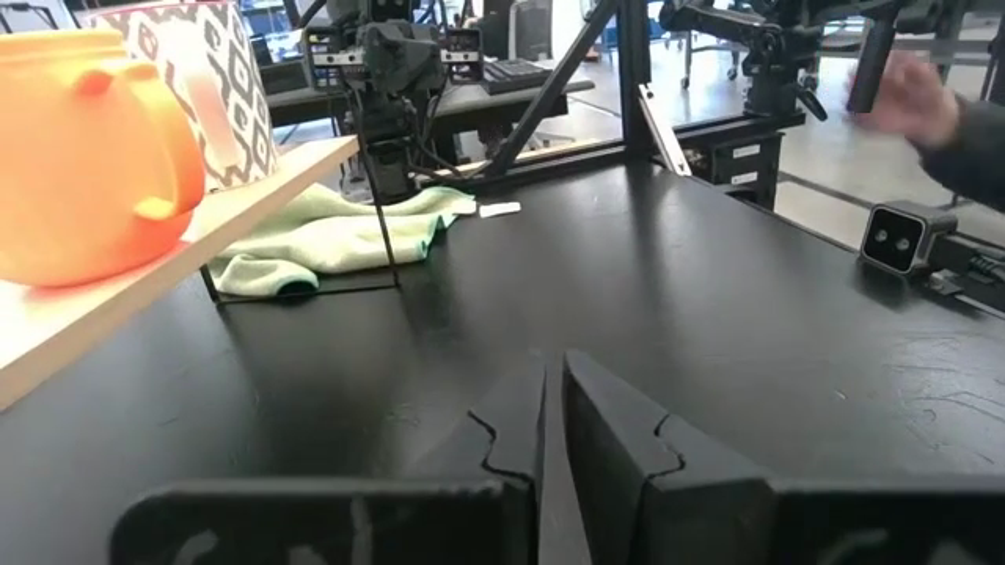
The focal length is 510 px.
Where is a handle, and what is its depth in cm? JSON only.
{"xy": [154, 209], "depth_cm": 20.4}
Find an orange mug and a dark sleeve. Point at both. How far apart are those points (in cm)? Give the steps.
Orange mug: pixel (102, 178), depth ≈ 19.3 cm
Dark sleeve: pixel (964, 165), depth ≈ 49.3 cm
Offset across the image ≈ 60.9 cm
Depth offset = 49.3 − 19.3 = 30.0 cm
Distance = √(offset across the image² + depth offset²) = √(60.9² + 30.0²) = 67.9 cm
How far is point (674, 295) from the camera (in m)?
0.410
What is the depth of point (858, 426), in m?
0.265
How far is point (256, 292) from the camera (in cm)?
52.6
